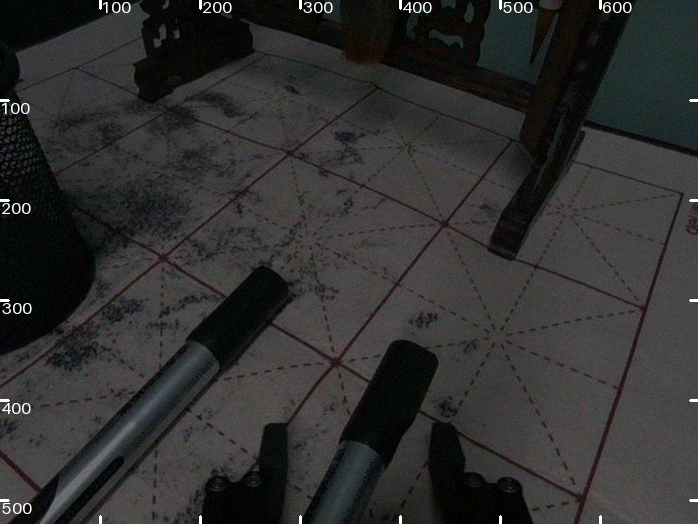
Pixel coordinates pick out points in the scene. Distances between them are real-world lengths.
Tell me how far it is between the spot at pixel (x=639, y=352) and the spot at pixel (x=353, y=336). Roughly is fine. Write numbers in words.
twelve centimetres
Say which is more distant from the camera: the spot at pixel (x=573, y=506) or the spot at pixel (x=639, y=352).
the spot at pixel (x=639, y=352)
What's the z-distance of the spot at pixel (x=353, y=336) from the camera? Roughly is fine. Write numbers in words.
twenty-two centimetres
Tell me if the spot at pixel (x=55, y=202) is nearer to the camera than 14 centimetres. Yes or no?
no
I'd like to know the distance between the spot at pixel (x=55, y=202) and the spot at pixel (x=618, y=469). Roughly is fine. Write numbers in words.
twenty-three centimetres
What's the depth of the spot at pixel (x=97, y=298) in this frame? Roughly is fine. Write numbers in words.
twenty-two centimetres
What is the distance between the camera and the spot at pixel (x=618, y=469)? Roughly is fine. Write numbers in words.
eighteen centimetres
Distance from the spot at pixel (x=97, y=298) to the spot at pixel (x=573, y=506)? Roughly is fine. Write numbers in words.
twenty centimetres
